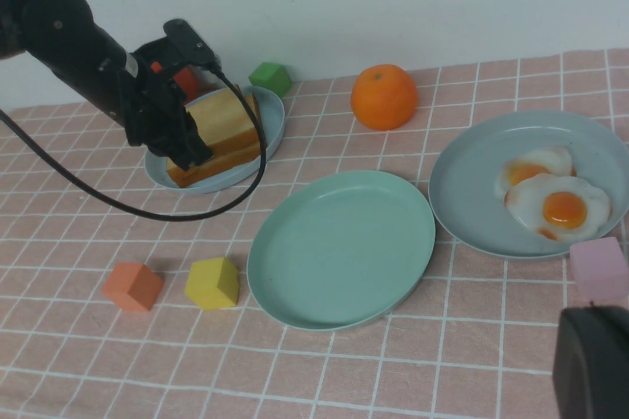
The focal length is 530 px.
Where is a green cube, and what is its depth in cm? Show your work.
Position in the image: (271, 77)
Endpoints: (255, 69), (291, 85)
Span in pixels = sqrt((291 - 255)^2 + (85 - 69)^2) = 39 px
True span ≈ 5.1 cm
Depth = focal length * true span / span in pixels = 530 * 5.1 / 39 = 69.3 cm
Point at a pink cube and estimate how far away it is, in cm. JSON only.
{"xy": [600, 271], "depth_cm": 39.8}
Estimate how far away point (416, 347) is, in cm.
43.4
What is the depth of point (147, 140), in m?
0.523
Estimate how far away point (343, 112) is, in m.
0.662
